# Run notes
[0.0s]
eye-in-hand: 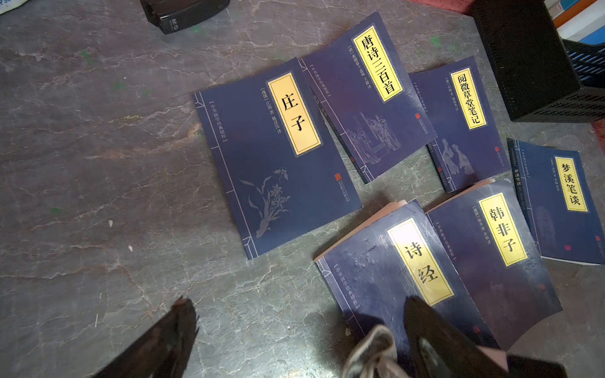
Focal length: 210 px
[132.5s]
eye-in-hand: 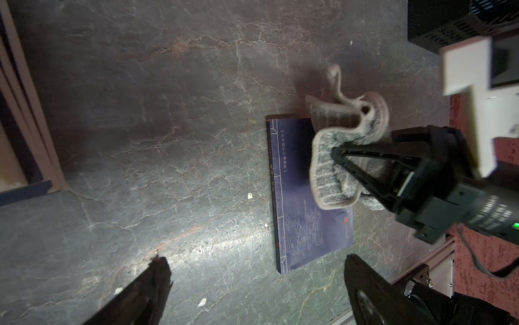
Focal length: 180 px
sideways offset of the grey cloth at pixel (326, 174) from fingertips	3.1 inches to the right
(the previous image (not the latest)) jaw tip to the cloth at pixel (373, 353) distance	6.9 inches
